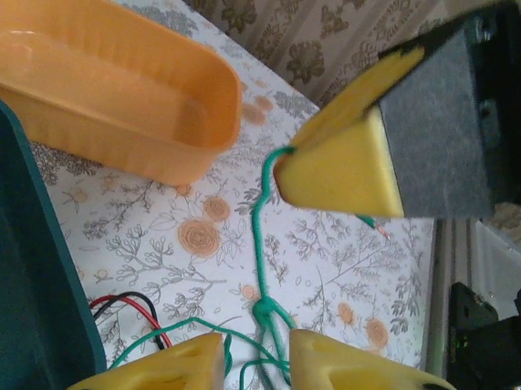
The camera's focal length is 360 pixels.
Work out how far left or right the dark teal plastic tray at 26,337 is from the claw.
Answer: 0.138 m left
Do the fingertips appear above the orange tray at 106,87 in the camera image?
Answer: nope
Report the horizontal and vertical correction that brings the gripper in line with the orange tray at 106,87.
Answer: 0.152 m left / 0.036 m up
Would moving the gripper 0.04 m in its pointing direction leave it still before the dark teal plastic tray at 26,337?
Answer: yep
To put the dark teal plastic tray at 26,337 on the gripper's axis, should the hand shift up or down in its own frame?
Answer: down
